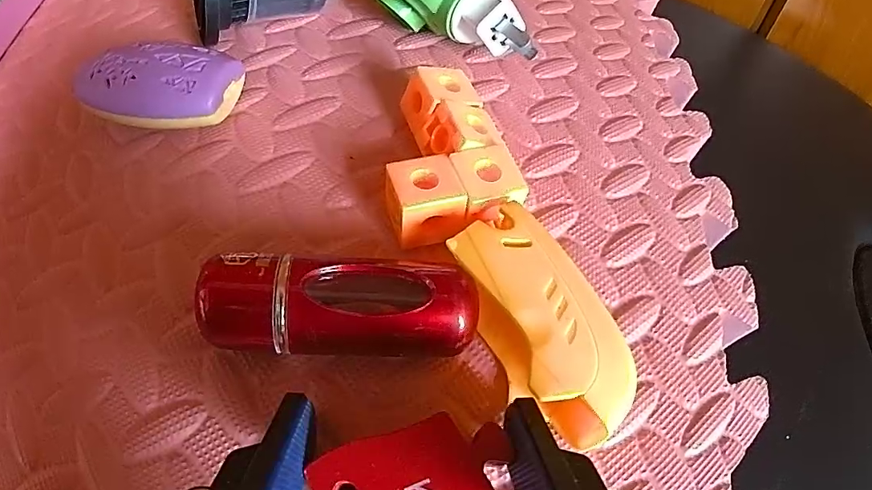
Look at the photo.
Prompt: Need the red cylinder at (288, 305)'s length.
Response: roughly 7.0cm

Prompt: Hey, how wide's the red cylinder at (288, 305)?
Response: roughly 2.3cm

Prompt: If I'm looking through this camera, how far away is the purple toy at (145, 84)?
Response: roughly 14.8cm

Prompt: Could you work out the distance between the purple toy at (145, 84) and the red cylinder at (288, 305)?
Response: roughly 10.5cm

